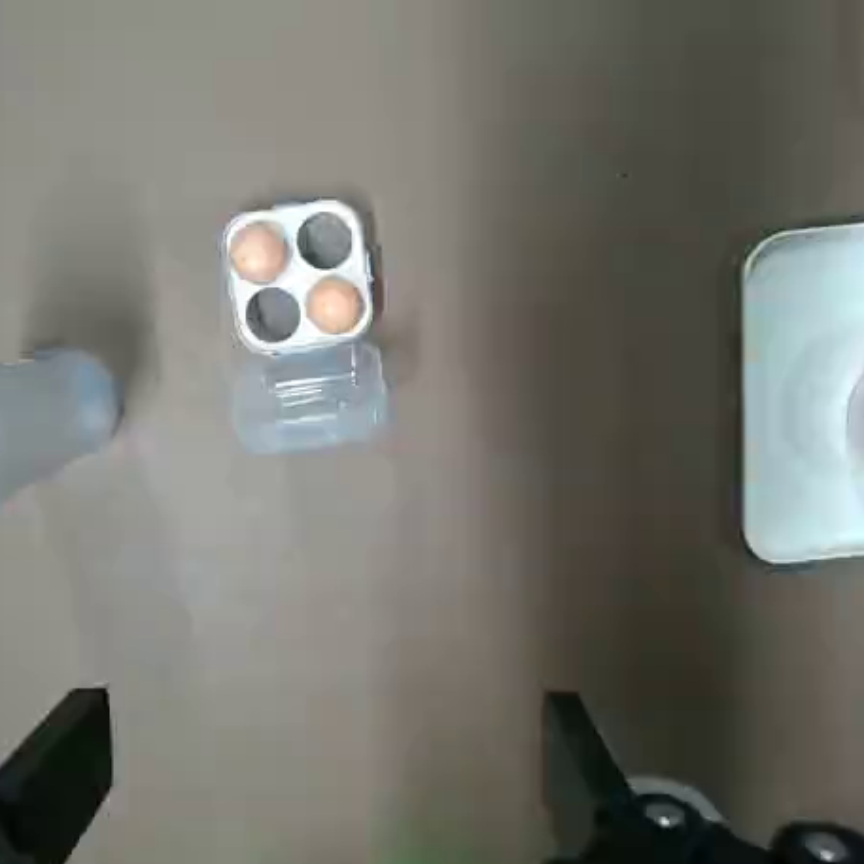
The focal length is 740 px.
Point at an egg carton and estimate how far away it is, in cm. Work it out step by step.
Location: (276, 326)
Edges: (287, 204), (310, 348)
Span in the image = √((310 − 287)² + (348 − 204)²) = 146 px
True span ≈ 10.4 cm
Depth = focal length × true span ÷ span in the image = 740 × 10.4 ÷ 146 = 52.7 cm
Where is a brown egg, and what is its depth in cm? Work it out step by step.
Location: (335, 301)
Edges: (315, 285), (355, 326)
Span in the image = √((355 − 315)² + (326 − 285)²) = 57 px
True span ≈ 4.0 cm
Depth = focal length × true span ÷ span in the image = 740 × 4.0 ÷ 57 = 51.9 cm
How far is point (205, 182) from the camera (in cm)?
55.2
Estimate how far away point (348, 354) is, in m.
0.551
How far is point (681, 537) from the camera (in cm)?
61.2
